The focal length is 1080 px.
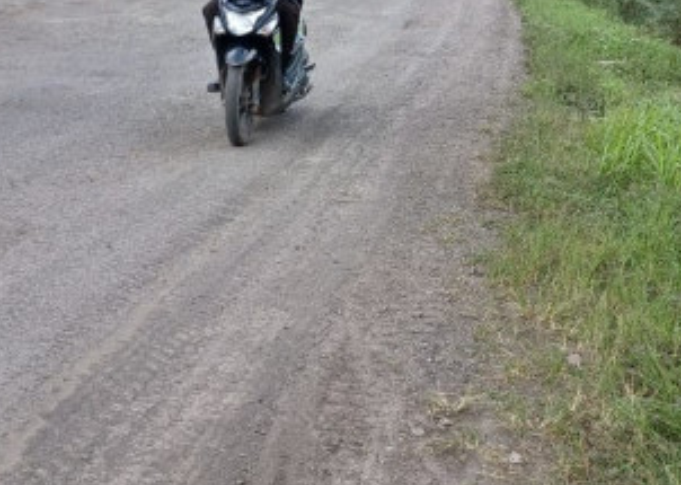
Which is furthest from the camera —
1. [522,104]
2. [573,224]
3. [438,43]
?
[438,43]

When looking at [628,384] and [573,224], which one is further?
[573,224]

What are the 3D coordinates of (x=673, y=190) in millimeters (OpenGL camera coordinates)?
(1826, 283, -5797)

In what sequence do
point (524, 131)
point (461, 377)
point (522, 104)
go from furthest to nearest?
1. point (522, 104)
2. point (524, 131)
3. point (461, 377)

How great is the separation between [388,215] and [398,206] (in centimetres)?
19

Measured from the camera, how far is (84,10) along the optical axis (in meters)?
14.3

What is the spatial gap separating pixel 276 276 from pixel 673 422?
2.03 metres

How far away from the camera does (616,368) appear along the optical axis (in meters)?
3.84

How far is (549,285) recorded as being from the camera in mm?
4700

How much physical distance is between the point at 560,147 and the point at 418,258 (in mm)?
2231

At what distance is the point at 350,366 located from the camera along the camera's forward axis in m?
4.02

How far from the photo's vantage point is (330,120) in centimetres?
820

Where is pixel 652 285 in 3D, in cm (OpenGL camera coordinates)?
(135, -19, -462)

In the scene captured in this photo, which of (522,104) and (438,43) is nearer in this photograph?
(522,104)

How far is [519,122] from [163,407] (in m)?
5.03

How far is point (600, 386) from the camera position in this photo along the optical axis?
12.2ft

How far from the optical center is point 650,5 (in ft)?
48.4

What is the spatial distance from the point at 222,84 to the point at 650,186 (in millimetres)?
2899

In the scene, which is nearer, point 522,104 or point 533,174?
point 533,174

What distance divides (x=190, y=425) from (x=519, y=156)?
12.6 feet

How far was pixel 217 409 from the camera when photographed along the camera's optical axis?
3.66 m

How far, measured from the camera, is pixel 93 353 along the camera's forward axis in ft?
13.2

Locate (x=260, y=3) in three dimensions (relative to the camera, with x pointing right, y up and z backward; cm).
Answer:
(-52, 157, -702)
